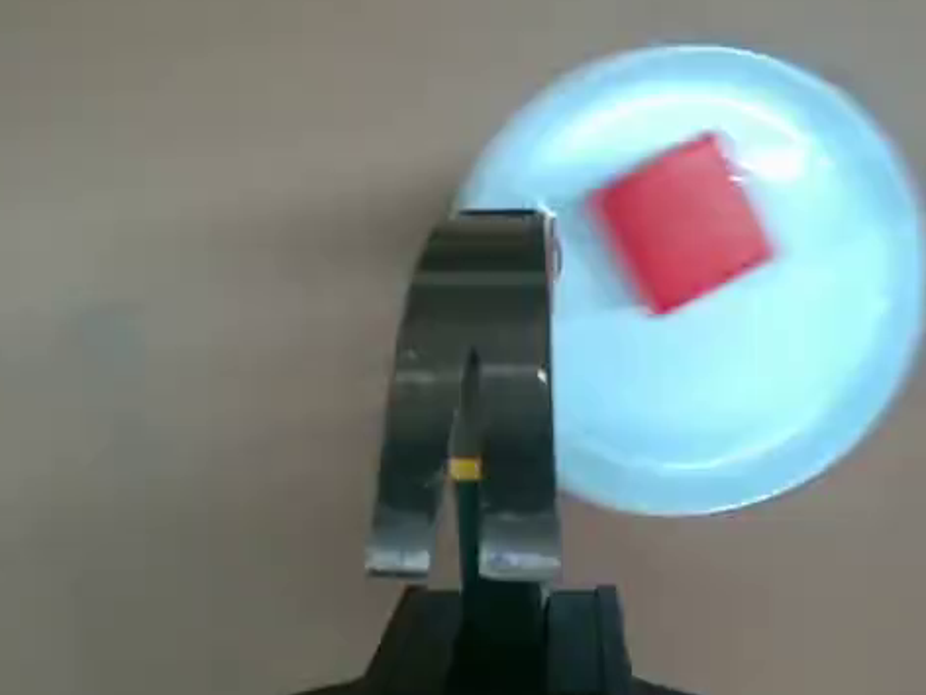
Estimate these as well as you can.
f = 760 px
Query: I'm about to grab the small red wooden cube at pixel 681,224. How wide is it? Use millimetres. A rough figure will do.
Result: 51mm
